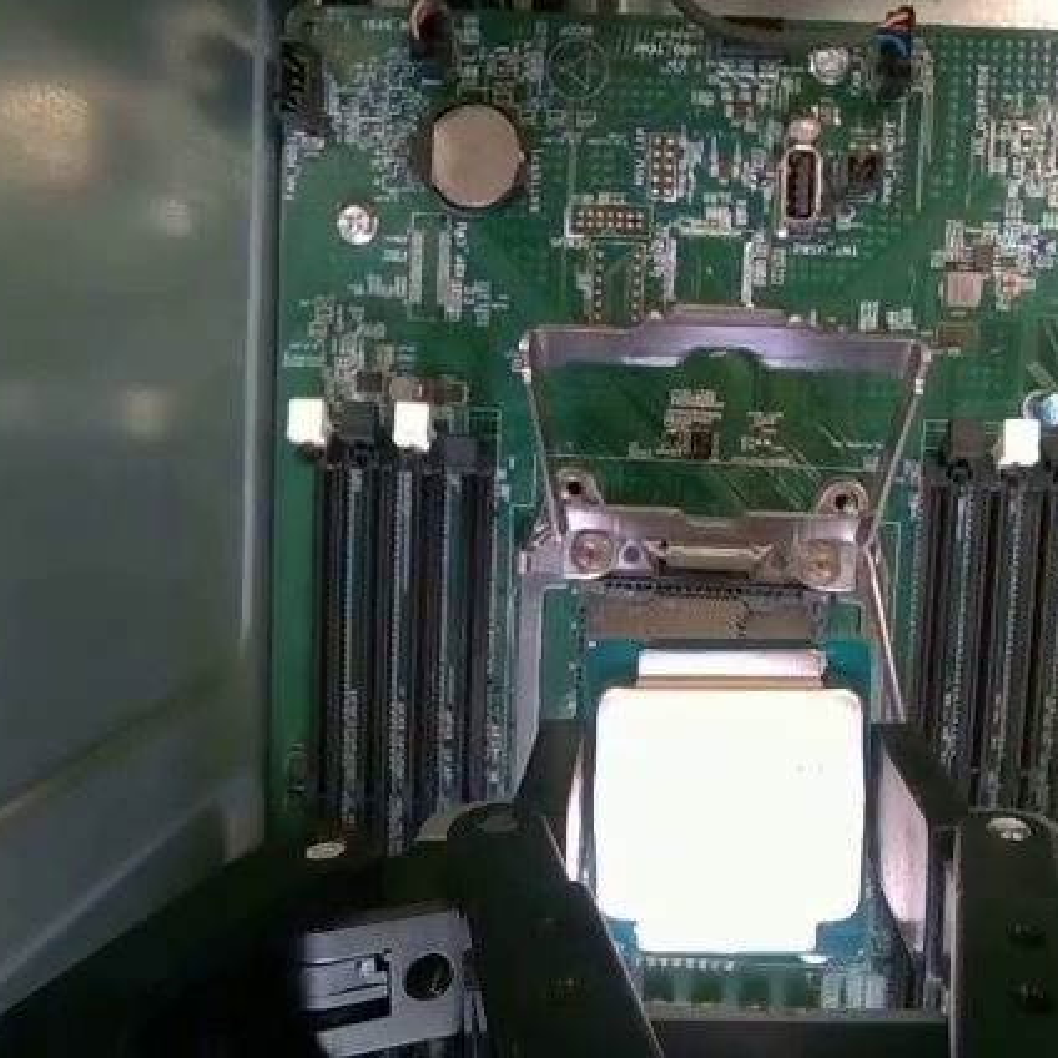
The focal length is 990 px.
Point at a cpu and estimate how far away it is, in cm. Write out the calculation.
Location: (727, 824)
Edge pixels: (723, 951), (727, 646)
Size in the image = √((727 − 723)² + (951 − 646)²) = 305 px
True size ≈ 4.3 cm
Distance from the camera = focal length × true size ÷ size in the image = 990 × 4.3 ÷ 305 = 14.0 cm
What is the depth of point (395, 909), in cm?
9.7
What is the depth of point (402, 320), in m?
0.20
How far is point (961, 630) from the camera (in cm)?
19.9
